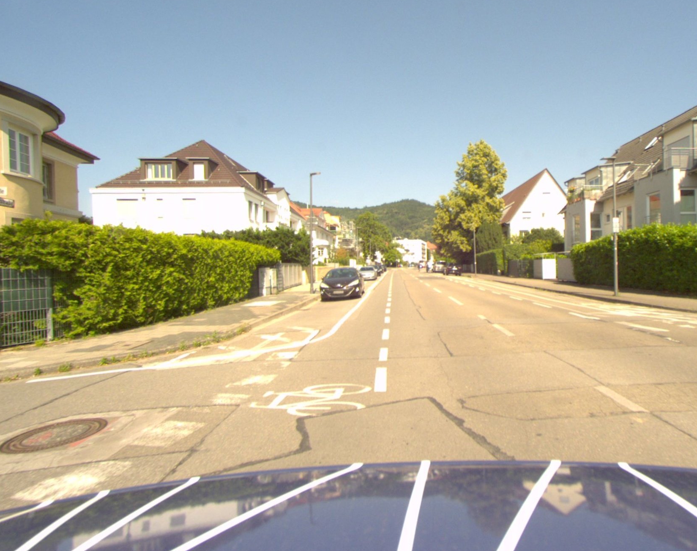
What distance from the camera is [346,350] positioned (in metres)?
7.57

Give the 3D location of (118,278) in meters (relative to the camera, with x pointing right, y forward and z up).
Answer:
(-4.98, 9.95, -0.06)

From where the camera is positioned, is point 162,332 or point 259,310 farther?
point 259,310

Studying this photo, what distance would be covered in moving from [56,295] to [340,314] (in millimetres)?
6864

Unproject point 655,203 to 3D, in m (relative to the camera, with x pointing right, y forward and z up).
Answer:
(17.43, 18.66, 4.07)

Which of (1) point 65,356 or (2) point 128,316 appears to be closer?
(1) point 65,356

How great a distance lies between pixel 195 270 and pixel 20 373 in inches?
245

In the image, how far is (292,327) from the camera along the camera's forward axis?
1105 centimetres

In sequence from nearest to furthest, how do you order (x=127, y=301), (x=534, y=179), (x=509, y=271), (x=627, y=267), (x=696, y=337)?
1. (x=696, y=337)
2. (x=127, y=301)
3. (x=627, y=267)
4. (x=509, y=271)
5. (x=534, y=179)

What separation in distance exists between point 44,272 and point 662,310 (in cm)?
1596

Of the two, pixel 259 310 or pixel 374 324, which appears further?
pixel 259 310

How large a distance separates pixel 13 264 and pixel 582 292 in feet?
65.0

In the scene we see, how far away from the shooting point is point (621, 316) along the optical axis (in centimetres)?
1001

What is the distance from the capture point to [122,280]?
33.0 ft

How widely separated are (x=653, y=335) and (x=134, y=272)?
1212 centimetres

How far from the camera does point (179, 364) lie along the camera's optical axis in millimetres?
7530

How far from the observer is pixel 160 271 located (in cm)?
1152

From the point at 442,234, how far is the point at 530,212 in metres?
13.6

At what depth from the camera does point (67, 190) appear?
2146 cm

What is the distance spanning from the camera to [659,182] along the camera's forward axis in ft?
59.4

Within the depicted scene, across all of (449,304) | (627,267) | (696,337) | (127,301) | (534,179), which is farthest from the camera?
(534,179)

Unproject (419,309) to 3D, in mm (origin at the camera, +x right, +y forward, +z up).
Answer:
(2603, 13198, -1178)

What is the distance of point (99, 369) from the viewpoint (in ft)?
23.7
